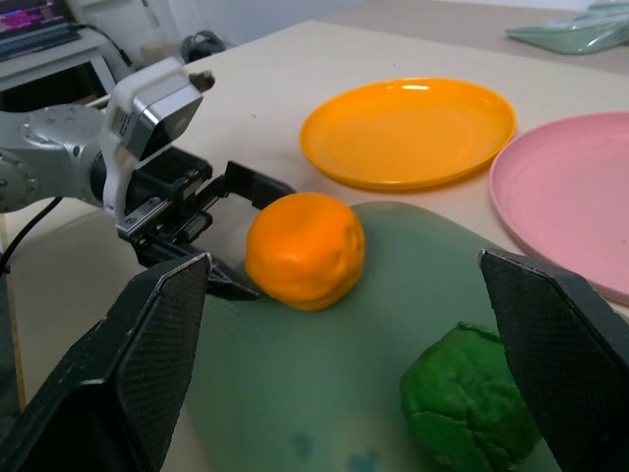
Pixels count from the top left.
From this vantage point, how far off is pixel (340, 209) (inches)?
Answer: Around 8.9 inches
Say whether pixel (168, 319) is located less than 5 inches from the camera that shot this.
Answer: Yes
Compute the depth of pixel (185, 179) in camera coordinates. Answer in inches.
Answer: Around 9.5 inches
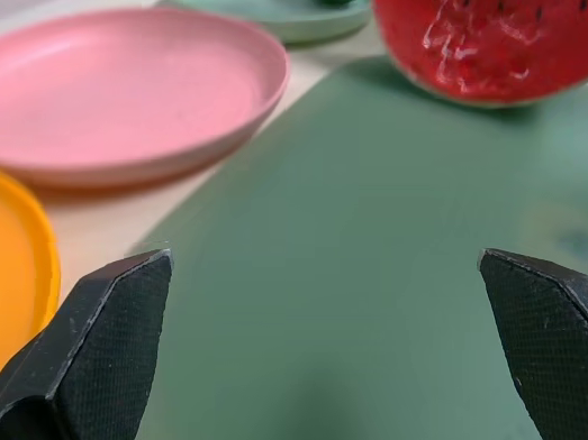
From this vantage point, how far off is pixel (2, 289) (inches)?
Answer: Around 6.5 inches
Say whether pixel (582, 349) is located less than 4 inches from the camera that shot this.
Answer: Yes
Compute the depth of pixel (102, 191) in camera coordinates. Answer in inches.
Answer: Around 8.5 inches
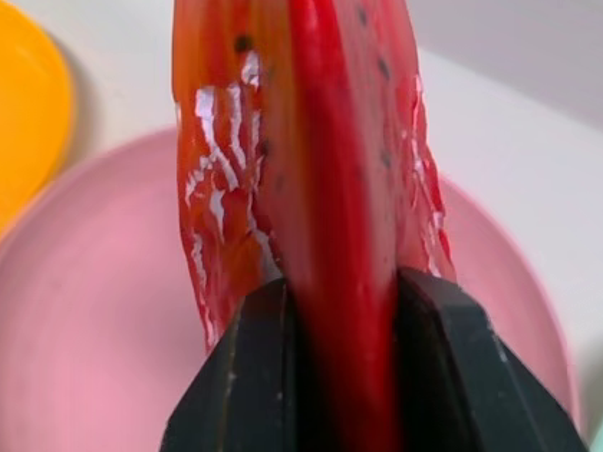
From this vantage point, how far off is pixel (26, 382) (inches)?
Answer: Around 7.3 inches
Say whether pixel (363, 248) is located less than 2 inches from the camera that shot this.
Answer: No
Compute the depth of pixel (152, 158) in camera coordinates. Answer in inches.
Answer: Around 9.5 inches
